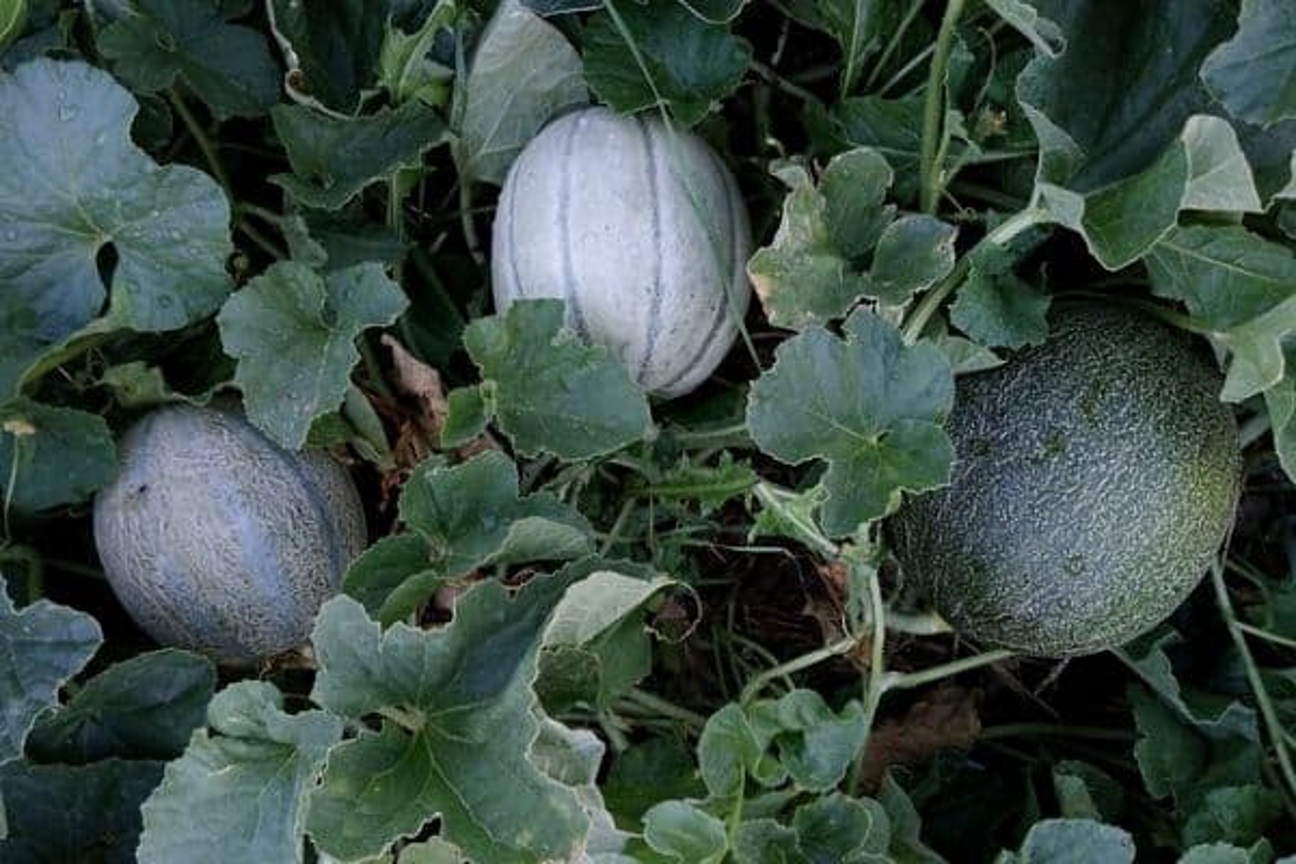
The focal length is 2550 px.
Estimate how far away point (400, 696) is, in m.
1.110
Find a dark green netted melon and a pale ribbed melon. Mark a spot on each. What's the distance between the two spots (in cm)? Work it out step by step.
Dark green netted melon: at (1078, 487), depth ≈ 118.2 cm
Pale ribbed melon: at (629, 243), depth ≈ 116.3 cm
Offset across the image ≈ 23.7 cm
Depth offset = 118.2 − 116.3 = 1.9 cm
Total distance = √(offset across the image² + depth offset²) = √(23.7² + 1.9²) = 23.8 cm
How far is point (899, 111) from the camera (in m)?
1.205
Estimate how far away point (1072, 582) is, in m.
1.191
